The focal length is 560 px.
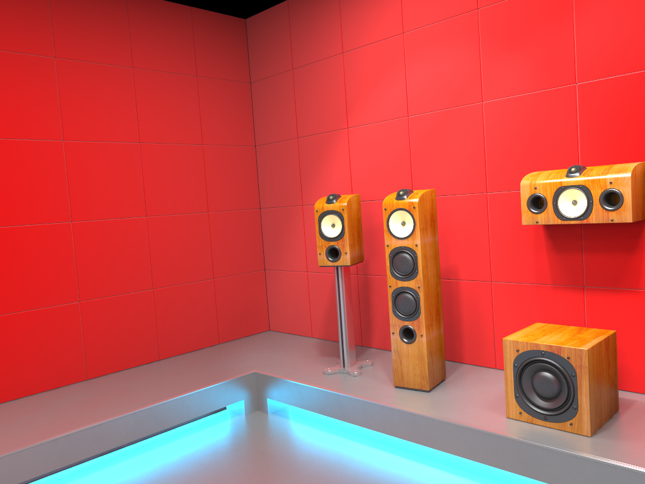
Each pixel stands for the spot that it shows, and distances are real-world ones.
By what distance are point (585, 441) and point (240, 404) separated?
1985 millimetres

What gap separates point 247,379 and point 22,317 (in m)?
1.36

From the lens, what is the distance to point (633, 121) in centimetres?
256

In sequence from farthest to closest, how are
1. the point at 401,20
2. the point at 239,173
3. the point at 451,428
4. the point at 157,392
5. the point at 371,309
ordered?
the point at 239,173
the point at 371,309
the point at 401,20
the point at 157,392
the point at 451,428

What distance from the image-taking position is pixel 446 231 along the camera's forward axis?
3313mm

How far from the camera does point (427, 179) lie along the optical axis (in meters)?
3.37

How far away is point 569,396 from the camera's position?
2282 millimetres

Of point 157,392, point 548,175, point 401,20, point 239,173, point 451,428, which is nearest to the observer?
point 451,428

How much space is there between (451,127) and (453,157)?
6.7 inches

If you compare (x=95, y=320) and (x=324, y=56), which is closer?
(x=95, y=320)

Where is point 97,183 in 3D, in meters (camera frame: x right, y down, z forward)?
(-1.44, -0.37, 3.57)

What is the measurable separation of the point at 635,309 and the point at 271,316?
106 inches

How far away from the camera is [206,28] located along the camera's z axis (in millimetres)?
4154

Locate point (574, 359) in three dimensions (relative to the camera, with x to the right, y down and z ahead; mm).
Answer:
(1013, 473, 2248)

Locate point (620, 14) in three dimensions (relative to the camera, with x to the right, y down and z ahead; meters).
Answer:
(1.37, -1.04, 2.56)

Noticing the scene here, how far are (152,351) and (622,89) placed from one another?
126 inches

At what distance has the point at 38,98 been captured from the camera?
332cm

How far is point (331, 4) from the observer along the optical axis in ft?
12.4

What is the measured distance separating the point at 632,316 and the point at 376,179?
1.68m

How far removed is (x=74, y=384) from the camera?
346 cm

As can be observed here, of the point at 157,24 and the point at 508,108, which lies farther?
the point at 157,24

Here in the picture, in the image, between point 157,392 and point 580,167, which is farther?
point 157,392

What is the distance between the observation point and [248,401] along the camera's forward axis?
343 centimetres
